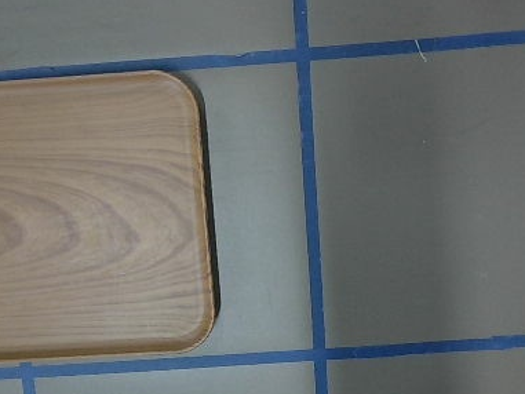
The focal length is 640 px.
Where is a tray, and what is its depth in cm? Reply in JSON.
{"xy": [7, 221], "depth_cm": 49.9}
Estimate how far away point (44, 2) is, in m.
0.474
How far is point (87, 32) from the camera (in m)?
0.477
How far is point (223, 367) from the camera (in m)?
0.516
